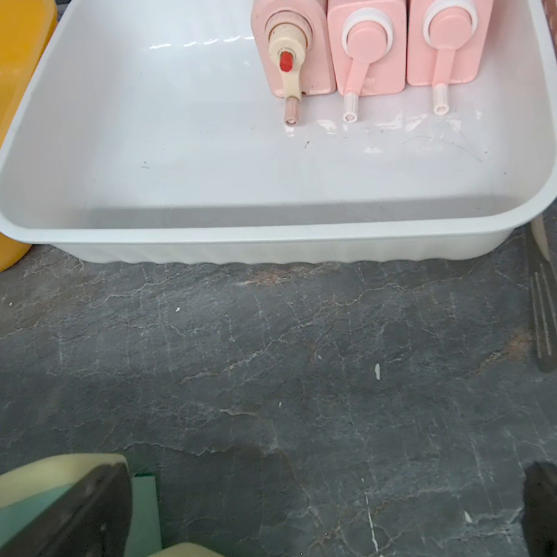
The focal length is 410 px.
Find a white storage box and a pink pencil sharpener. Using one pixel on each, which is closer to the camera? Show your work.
White storage box: at (151, 162), depth ≈ 34.3 cm
Pink pencil sharpener: at (290, 25), depth ≈ 27.8 cm
Comparison: 27.8 < 34.3
Closer to the camera: pink pencil sharpener
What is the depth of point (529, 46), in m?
0.252
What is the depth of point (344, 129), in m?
0.326
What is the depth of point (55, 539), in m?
0.071
